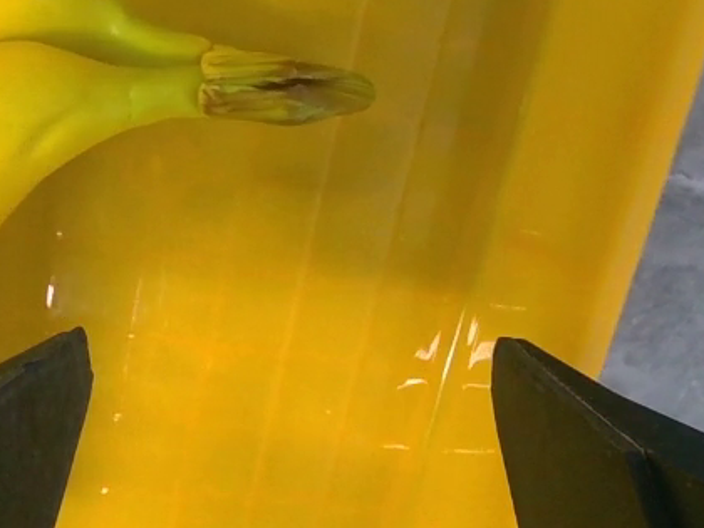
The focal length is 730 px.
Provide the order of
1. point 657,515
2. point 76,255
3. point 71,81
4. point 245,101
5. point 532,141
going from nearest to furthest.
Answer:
point 657,515 → point 71,81 → point 245,101 → point 76,255 → point 532,141

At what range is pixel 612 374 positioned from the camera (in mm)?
281

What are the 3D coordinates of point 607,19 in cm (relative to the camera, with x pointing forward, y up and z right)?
(20.4, 6.8, 7.1)

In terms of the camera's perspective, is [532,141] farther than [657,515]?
Yes

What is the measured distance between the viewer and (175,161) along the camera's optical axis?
0.702 ft

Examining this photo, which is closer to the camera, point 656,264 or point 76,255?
point 76,255

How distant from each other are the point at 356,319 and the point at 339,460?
53 mm

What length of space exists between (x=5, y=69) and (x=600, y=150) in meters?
0.148

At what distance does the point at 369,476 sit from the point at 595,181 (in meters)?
0.132

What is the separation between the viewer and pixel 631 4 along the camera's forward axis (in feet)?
0.637

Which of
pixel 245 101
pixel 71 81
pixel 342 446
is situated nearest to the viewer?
pixel 71 81

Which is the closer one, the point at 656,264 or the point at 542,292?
the point at 542,292

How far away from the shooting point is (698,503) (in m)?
0.070

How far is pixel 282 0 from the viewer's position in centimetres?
20.9

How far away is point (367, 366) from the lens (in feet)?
0.819

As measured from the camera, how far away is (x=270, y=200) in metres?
0.225

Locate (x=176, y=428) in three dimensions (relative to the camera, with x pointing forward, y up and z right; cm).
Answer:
(23.9, -5.4, -5.8)

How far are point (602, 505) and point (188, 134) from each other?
0.523 ft

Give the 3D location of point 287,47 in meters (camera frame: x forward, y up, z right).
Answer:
(0.213, 0.064, -0.019)

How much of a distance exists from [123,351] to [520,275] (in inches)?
5.00

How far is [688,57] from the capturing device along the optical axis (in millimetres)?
178

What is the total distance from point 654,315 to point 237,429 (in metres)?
0.160

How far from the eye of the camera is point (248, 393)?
0.792ft
